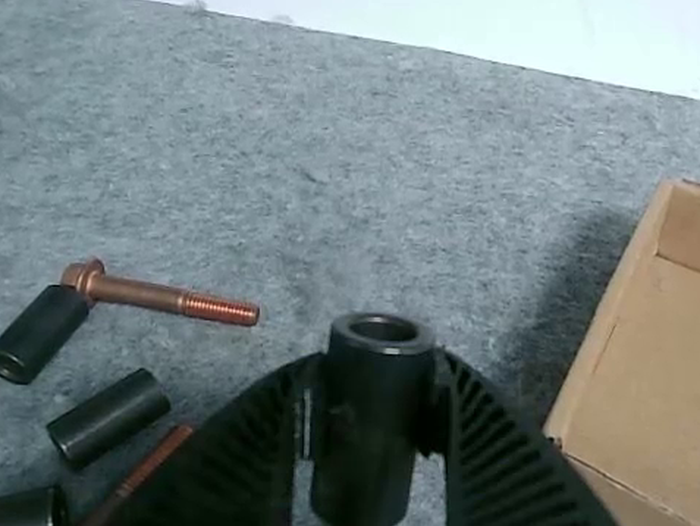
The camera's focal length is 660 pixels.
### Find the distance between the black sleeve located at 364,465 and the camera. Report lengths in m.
Roughly 0.123 m.

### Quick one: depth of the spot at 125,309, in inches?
Roughly 10.6 in.

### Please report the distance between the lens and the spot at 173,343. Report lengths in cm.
Roughly 25.7 cm.

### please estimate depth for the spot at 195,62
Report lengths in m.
Roughly 0.420 m.

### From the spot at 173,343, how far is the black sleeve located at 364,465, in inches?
Roughly 5.9 in.

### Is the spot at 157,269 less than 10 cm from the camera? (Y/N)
N.

